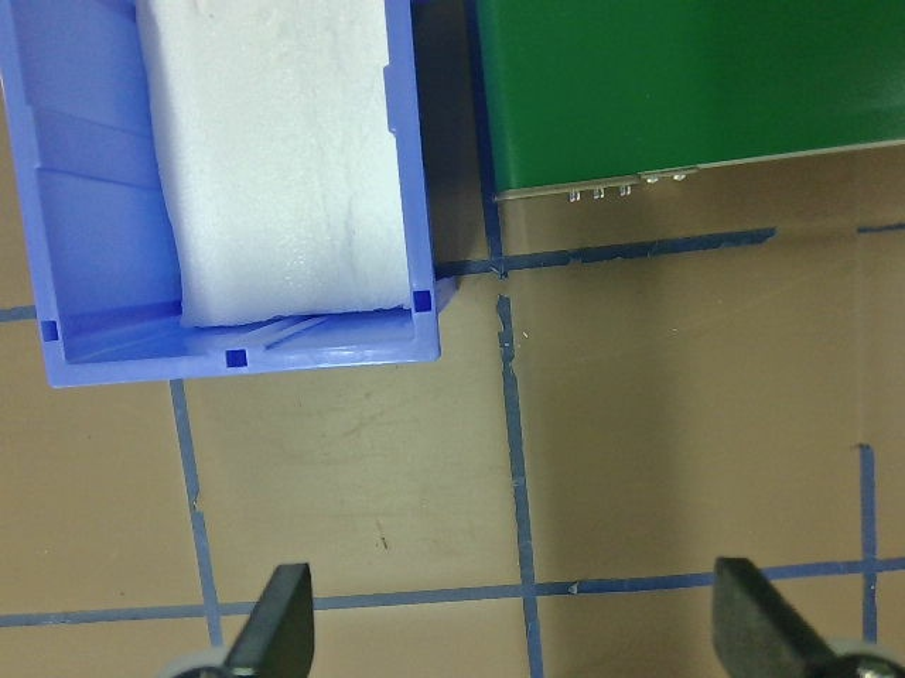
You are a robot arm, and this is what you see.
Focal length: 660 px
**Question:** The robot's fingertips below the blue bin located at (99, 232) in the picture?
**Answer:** Yes

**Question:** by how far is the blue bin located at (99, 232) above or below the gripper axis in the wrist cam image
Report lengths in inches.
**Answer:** Up by 3.7 inches

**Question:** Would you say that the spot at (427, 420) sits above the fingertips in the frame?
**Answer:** Yes

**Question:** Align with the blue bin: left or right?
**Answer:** Left

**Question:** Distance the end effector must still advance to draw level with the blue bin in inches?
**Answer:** About 8.4 inches

